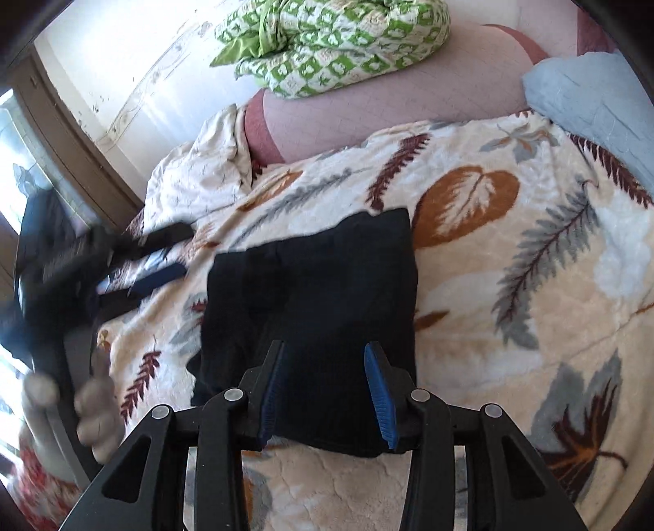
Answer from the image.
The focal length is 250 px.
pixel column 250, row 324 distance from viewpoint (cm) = 18.4
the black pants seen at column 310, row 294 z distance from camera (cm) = 18.0
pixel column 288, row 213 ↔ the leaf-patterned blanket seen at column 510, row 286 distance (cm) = 30.8
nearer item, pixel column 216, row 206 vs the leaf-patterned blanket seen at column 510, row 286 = leaf-patterned blanket seen at column 510, row 286
